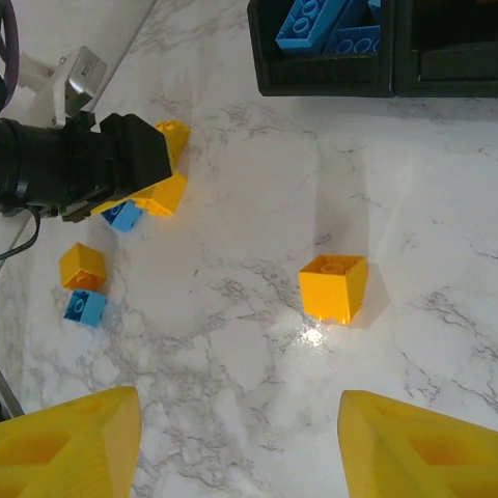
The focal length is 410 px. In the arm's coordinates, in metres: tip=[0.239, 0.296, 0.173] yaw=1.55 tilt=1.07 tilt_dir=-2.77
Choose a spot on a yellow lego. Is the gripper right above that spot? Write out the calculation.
Yellow lego: at (333, 280)
Spot straight below the gripper: (420, 451)
Offset right in the picture ≈ -0.022 m
Offset up in the picture ≈ 0.089 m
Picture right, in the arm's axes = (cos(yaw), sin(yaw)) = (cos(1.55), sin(1.55)) = (0.021, 1.000)
Picture up, in the arm's axes = (-sin(yaw), cos(yaw)) = (-1.000, 0.021)
Move = offset right × picture right + offset up × picture up = -0.022 × (0.021, 1.000) + 0.089 × (-1.000, 0.021) = (-0.089, -0.020) m
Target = tip + move = (0.239, 0.296) + (-0.089, -0.020) = (0.150, 0.276) m
Length of the move = √((-0.089)² + (-0.020)²) = 0.091 m
Lined up (within 0.02 m)? 0.091 ≥ 0.02, so no
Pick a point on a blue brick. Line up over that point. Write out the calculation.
Blue brick: at (305, 30)
Spot straight below the gripper: (420, 451)
Offset right in the picture ≈ -0.010 m
Offset up in the picture ≈ 0.286 m
Picture right, in the arm's axes = (cos(yaw), sin(yaw)) = (cos(1.55), sin(1.55)) = (0.021, 1.000)
Picture up, in the arm's axes = (-sin(yaw), cos(yaw)) = (-1.000, 0.021)
Move = offset right × picture right + offset up × picture up = -0.010 × (0.021, 1.000) + 0.286 × (-1.000, 0.021) = (-0.286, -0.004) m
Target = tip + move = (0.239, 0.296) + (-0.286, -0.004) = (-0.047, 0.292) m
Length of the move = √((-0.286)² + (-0.004)²) = 0.286 m
Lined up before moving (within 0.02 m)? 0.286 ≥ 0.02, so no
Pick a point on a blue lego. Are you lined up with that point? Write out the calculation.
Blue lego: at (86, 305)
Spot straight below the gripper: (420, 451)
Offset right in the picture ≈ -0.267 m
Offset up in the picture ≈ 0.130 m
Picture right, in the arm's axes = (cos(yaw), sin(yaw)) = (cos(1.55), sin(1.55)) = (0.021, 1.000)
Picture up, in the arm's axes = (-sin(yaw), cos(yaw)) = (-1.000, 0.021)
Move = offset right × picture right + offset up × picture up = -0.267 × (0.021, 1.000) + 0.130 × (-1.000, 0.021) = (-0.136, -0.264) m
Target = tip + move = (0.239, 0.296) + (-0.136, -0.264) = (0.103, 0.032) m
Length of the move = √((-0.136)² + (-0.264)²) = 0.297 m
Lined up (within 0.02 m)? 0.297 ≥ 0.02, so no
